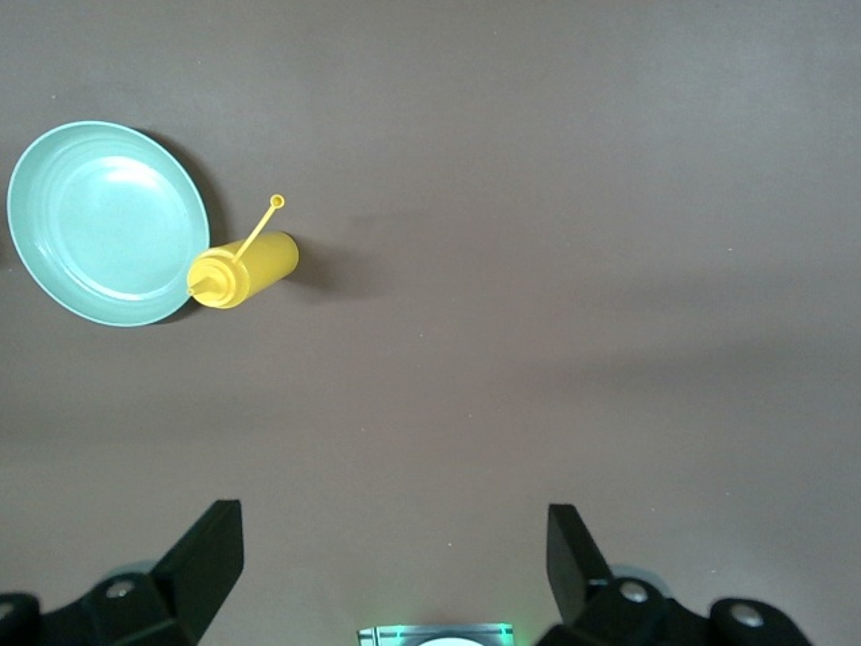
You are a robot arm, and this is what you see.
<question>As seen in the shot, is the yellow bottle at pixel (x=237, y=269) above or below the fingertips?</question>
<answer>above</answer>
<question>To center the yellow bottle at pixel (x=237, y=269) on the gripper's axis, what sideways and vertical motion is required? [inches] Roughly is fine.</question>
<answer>left: 5 inches, up: 3 inches</answer>
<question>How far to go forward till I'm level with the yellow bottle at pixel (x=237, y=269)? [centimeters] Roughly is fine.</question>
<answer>24 centimeters</answer>
